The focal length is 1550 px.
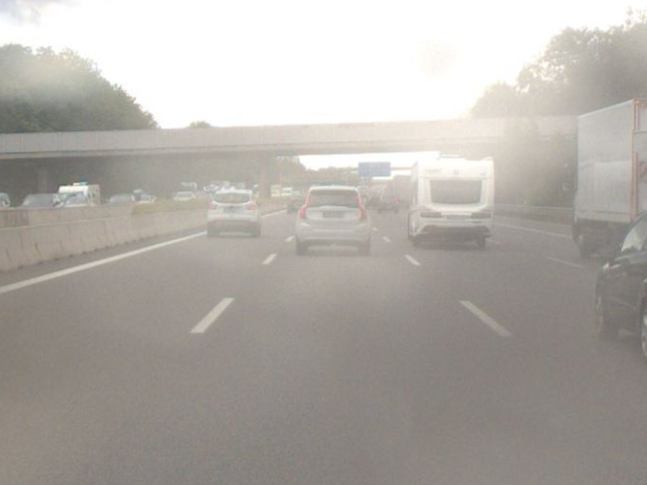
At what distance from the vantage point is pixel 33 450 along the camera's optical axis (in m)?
9.73

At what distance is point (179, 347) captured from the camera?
1639 cm

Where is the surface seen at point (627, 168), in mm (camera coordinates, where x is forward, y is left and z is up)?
(31944, -6306, 1462)

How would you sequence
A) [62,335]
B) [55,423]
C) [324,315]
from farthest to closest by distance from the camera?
[324,315], [62,335], [55,423]

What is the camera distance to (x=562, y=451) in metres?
9.67

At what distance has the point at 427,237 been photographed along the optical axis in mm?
44374

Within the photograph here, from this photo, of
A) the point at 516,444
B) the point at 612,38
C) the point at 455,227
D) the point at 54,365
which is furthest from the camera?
the point at 455,227

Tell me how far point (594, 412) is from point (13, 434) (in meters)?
4.32

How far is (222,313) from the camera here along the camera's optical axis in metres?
21.2

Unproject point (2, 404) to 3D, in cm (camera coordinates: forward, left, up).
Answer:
(1183, 243, -116)

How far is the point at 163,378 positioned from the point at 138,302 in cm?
984

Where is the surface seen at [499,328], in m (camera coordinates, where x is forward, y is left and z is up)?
(18.98, -2.17, -1.01)

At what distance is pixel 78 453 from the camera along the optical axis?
9479 millimetres

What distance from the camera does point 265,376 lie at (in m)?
13.7

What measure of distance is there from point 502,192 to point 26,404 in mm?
33501

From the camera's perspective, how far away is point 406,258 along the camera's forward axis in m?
41.0

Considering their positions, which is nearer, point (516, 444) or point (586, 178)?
point (516, 444)

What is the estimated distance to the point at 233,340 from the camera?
17171mm

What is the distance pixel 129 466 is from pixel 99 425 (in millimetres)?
1768

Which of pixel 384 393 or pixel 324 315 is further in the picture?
pixel 324 315

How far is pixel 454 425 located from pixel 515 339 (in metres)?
6.81

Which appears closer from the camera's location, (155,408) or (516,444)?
(516,444)

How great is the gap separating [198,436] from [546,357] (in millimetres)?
6126
